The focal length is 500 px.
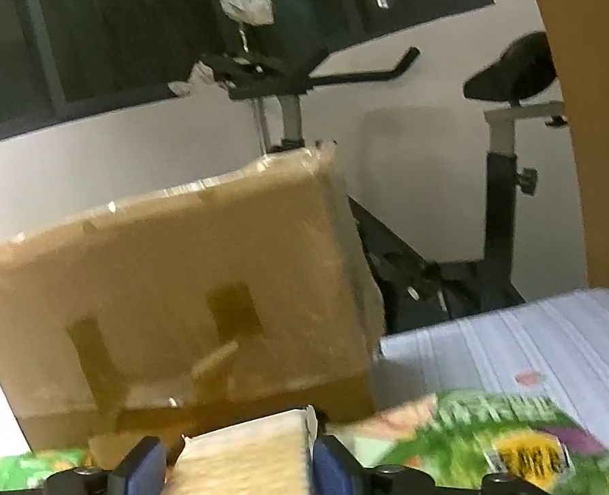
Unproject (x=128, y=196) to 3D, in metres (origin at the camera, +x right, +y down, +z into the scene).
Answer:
(-0.499, -0.156, 1.404)

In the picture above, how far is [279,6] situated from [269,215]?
1726 millimetres

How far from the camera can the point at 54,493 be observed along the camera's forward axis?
0.075 metres

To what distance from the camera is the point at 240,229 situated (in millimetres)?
290

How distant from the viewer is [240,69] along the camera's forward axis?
1318 millimetres

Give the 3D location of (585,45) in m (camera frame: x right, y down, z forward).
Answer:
(0.343, -0.253, 0.515)

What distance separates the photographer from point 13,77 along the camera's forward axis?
4.353 feet

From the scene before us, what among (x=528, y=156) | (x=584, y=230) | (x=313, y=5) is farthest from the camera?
(x=313, y=5)

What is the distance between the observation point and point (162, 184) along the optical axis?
1486 mm

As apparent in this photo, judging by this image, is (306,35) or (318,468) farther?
(306,35)

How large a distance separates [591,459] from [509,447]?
0.045 meters

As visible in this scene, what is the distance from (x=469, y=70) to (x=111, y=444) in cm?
123.3

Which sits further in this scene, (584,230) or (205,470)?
(584,230)

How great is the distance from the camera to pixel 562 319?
1.632 feet

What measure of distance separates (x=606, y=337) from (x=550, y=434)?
295 mm

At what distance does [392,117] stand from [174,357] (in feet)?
4.118

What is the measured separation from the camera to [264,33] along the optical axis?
177.8cm

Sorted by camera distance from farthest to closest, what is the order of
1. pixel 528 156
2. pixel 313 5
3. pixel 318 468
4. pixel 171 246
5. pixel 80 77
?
pixel 313 5, pixel 80 77, pixel 528 156, pixel 171 246, pixel 318 468

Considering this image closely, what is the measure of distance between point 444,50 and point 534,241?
1.780ft

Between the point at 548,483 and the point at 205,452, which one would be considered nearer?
the point at 205,452

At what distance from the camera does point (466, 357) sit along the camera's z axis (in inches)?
18.70

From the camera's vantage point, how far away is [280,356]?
30.7cm

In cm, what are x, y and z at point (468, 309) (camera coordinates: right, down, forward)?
(38.1, 13.3, 113.5)
